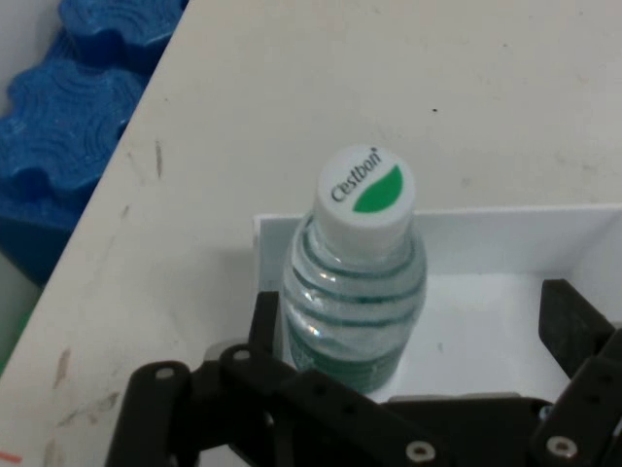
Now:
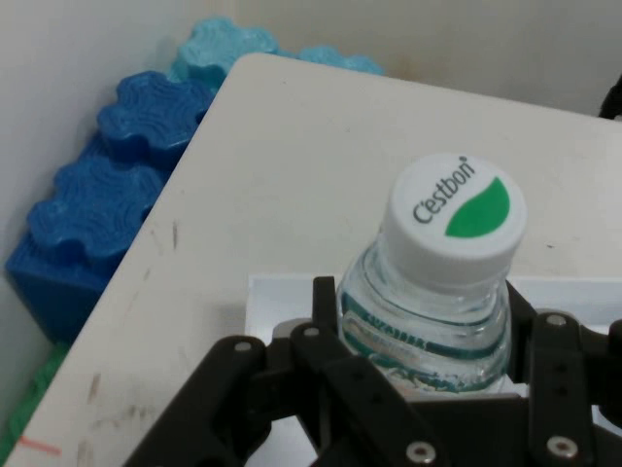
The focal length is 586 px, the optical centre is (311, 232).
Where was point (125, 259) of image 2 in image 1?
[97, 193]
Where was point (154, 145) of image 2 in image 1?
[130, 41]
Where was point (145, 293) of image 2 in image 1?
[124, 238]
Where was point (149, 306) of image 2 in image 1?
[129, 256]
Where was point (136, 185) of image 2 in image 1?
[109, 94]
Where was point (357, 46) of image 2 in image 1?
out of view
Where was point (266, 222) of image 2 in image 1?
[279, 137]
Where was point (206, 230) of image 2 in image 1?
[200, 150]
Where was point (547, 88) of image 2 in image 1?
out of view
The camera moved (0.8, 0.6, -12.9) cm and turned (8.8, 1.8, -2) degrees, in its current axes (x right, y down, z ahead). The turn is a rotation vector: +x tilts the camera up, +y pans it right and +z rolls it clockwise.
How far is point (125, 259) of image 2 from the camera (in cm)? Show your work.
Match in image 1: (97, 193)
Lens distortion: small
Without the rotation = (97, 193) rotated by (-8.8, -1.8, 2) degrees = (76, 275)
Shift in x = 76 - 125 = -49 px
Pixels from centre = 76 - 311 = -235 px
Depth = (focal length * move right - pixels from centre * move ahead) / shift = (586 * 0.8 - (-235) * (-12.9)) / (-49) = (468.8 - 3031.5) / (-49) = -2562.7 / (-49) = 52.3 cm
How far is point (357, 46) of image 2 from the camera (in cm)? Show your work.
Match in image 1: out of view, so can't triangulate
Depth: about 103.2 cm
